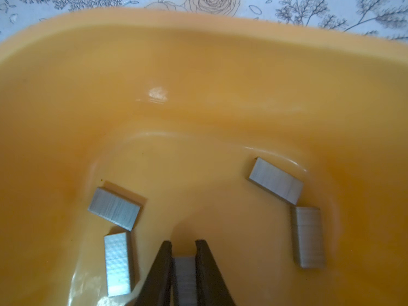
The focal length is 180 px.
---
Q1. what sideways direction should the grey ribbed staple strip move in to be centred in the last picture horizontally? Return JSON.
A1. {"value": "right"}

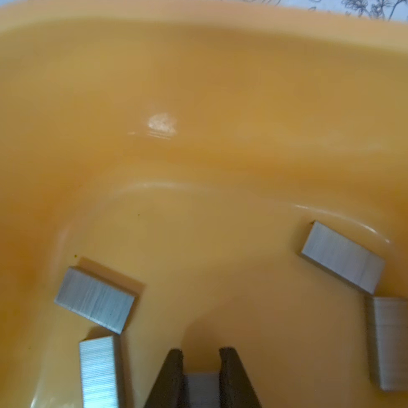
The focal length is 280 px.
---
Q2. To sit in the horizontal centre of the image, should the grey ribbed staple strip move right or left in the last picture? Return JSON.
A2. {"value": "right"}

